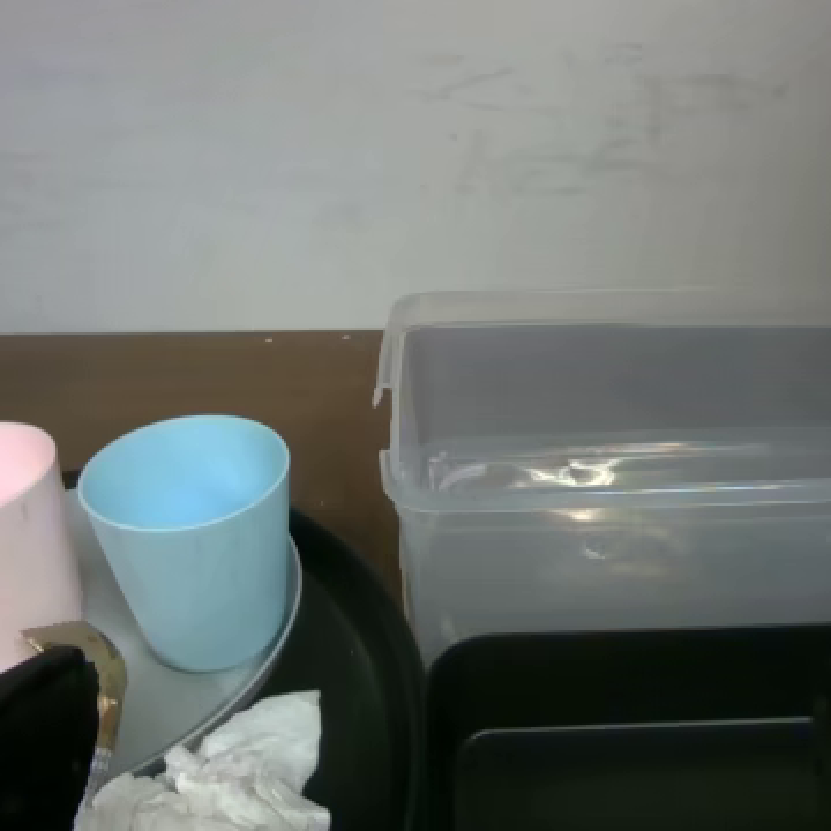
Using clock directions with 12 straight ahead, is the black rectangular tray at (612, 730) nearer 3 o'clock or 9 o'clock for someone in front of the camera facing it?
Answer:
9 o'clock
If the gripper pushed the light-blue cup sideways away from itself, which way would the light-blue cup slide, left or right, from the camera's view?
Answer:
Left
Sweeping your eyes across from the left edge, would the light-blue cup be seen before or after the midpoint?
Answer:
Before
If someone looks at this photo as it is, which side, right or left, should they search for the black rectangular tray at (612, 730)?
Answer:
Right
